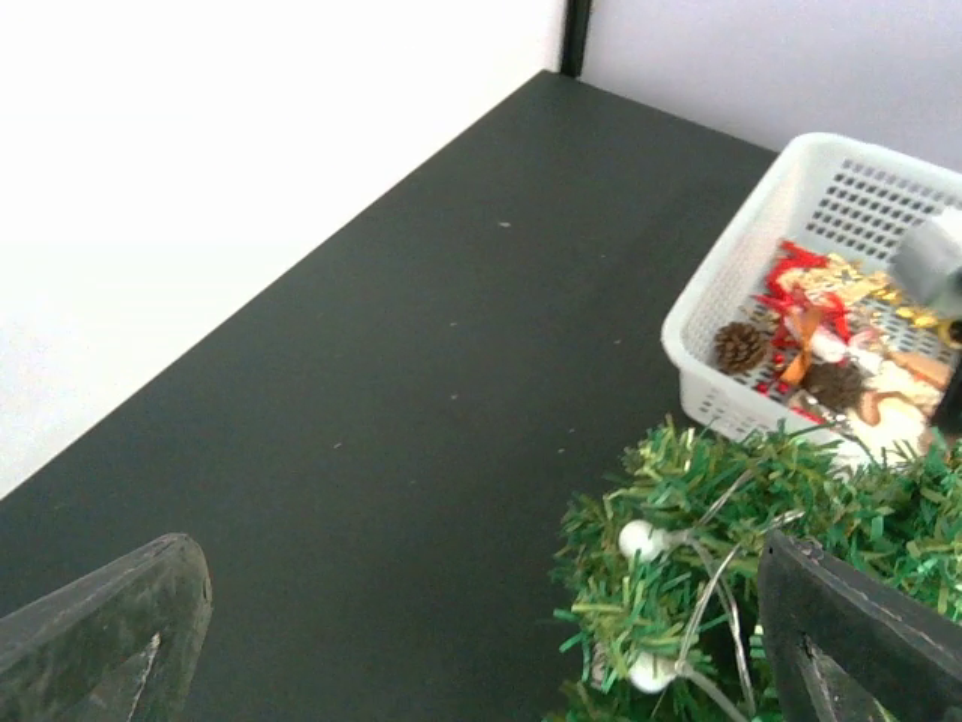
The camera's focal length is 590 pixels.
Does the brown pine cone at column 738, row 346 have a width larger than 7.2 cm?
No

